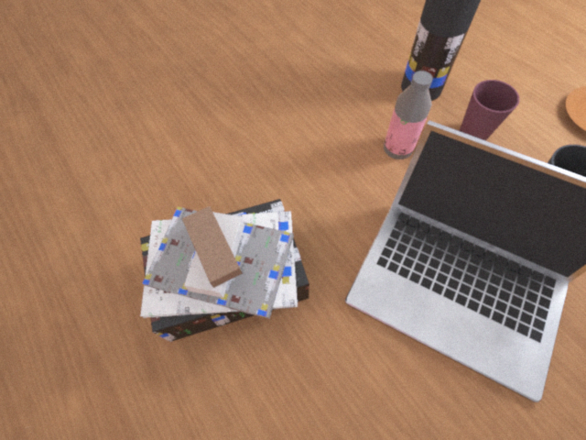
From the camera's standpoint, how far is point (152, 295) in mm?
527

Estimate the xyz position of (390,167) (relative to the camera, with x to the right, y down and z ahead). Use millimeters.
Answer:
(188, -102, 723)

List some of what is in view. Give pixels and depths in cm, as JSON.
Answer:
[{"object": "bottle", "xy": [408, 117], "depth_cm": 63.0}, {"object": "laptop", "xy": [478, 257], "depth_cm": 62.0}, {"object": "book", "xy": [252, 256], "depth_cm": 54.0}, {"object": "box", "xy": [211, 247], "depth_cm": 49.4}]

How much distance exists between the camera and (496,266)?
0.612 metres

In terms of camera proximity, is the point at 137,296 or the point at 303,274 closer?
the point at 303,274

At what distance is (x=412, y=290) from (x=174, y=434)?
411 mm

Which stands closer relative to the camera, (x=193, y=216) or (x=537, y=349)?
(x=193, y=216)

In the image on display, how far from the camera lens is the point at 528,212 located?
543mm

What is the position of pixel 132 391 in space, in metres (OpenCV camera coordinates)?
(-0.238, 0.254, 0.554)

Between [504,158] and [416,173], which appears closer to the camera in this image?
[504,158]

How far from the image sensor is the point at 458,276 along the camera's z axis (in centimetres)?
60.6

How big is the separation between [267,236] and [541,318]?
0.437 meters

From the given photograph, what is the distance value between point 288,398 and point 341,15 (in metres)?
0.873

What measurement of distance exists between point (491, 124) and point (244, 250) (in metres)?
0.497

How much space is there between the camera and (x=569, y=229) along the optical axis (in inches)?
20.89

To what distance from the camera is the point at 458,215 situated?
0.613m

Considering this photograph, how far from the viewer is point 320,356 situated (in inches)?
22.41

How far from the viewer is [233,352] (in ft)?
1.888
